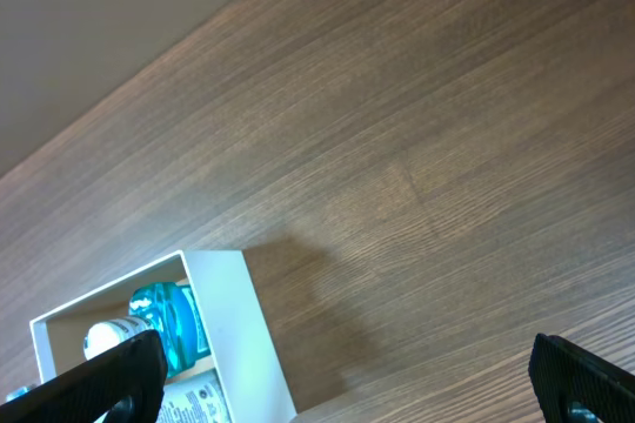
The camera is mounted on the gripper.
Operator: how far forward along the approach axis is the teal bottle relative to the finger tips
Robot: ~17.1 cm
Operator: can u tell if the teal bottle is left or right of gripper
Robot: left
